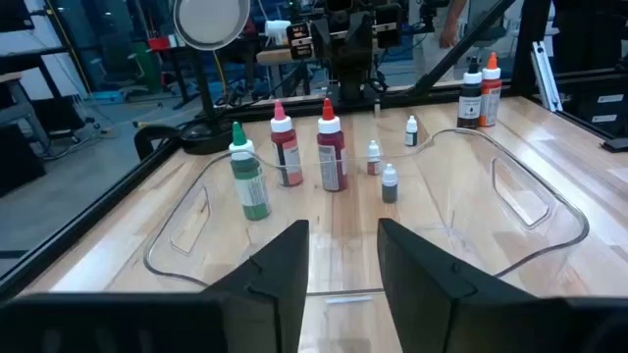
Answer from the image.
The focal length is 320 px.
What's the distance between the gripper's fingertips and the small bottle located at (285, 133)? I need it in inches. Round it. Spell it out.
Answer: thirteen inches
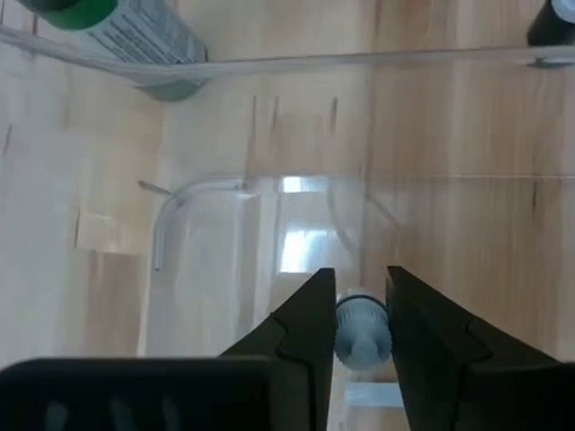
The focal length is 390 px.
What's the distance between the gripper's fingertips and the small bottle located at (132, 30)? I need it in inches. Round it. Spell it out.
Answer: five inches
